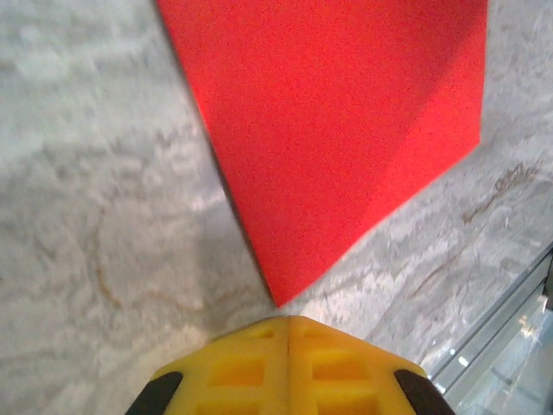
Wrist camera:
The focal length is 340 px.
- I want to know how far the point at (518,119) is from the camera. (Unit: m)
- The depth is 0.144 meters.
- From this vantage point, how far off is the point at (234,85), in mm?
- It's 65 millimeters away.
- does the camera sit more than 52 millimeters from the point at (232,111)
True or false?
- True.
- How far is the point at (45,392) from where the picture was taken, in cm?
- It's about 6.1 centimeters away.
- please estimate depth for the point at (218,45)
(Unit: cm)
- I'd say 6.0 centimeters.
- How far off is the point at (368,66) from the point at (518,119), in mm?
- Estimated: 99 millimeters.
